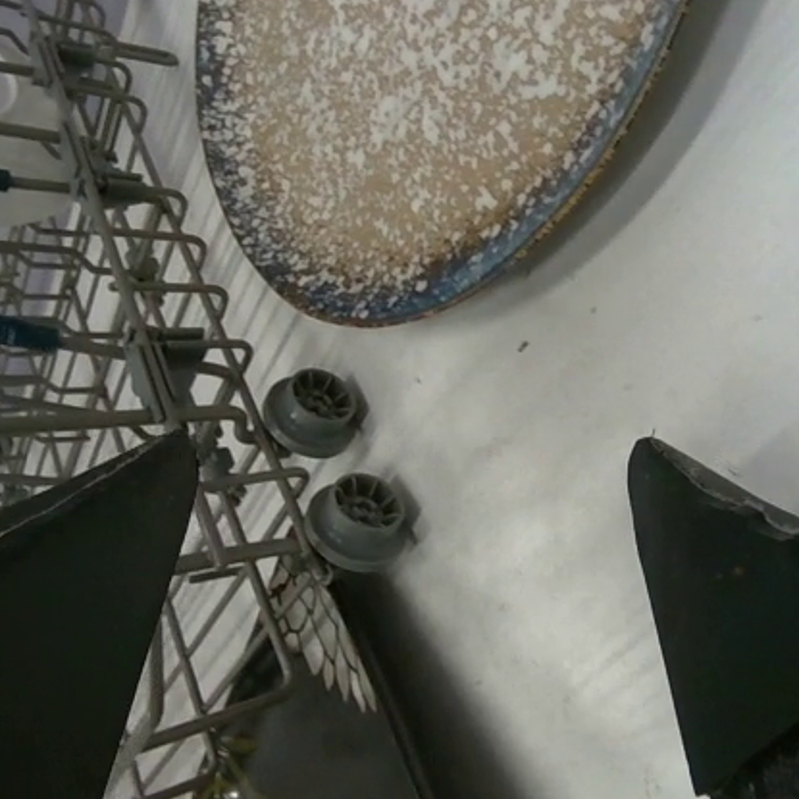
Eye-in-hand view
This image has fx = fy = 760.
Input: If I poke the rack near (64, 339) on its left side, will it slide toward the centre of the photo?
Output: yes
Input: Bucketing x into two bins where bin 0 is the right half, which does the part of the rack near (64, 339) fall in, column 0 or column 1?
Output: column 1
